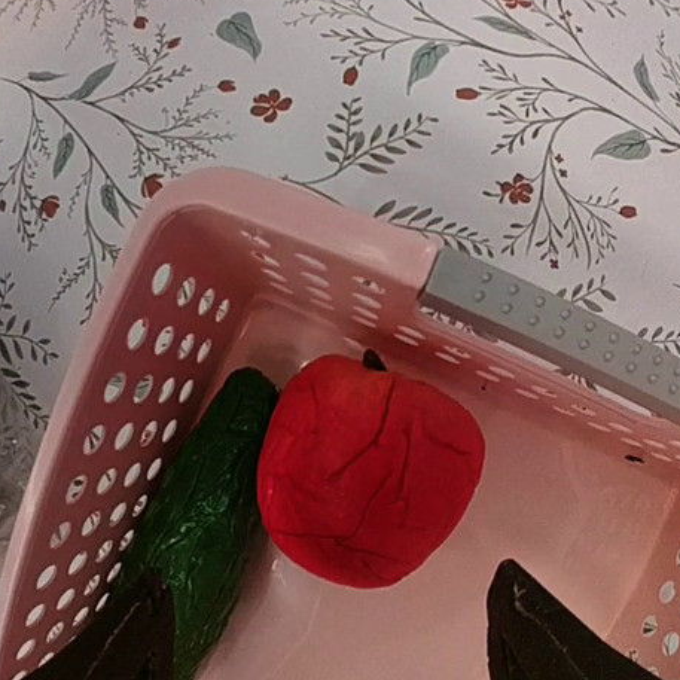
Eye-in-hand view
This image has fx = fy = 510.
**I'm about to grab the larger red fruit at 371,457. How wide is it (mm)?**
Probably around 56 millimeters.

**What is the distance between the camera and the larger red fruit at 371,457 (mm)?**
It's about 116 millimeters away.

